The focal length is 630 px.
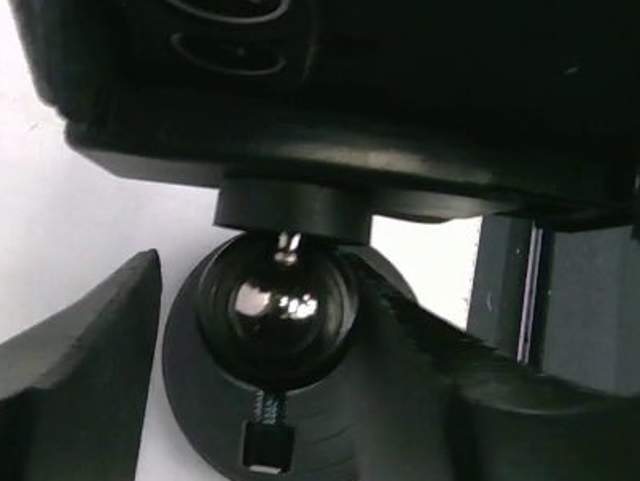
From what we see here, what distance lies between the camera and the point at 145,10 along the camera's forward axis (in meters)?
0.073

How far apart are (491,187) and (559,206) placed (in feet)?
0.047

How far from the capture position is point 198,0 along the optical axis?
2.78 inches

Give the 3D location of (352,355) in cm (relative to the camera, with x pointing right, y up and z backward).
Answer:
(0.6, -2.2, -12.4)

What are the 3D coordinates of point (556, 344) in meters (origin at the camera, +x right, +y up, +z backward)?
(0.114, -0.050, -0.320)

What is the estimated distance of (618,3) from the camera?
64mm

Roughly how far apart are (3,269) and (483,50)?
248 mm

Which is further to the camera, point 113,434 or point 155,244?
point 155,244

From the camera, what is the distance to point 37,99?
28.3cm

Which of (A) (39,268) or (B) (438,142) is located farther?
(A) (39,268)

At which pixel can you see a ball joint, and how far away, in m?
[279,312], 0.103 m

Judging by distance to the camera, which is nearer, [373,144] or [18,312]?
[373,144]

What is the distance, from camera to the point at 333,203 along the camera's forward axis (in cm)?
10.1

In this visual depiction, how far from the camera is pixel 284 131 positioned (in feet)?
0.307

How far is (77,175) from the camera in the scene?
11.02 inches

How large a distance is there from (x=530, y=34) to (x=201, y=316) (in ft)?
0.220

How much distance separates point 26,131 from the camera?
0.278 meters

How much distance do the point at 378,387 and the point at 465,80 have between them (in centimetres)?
4.9
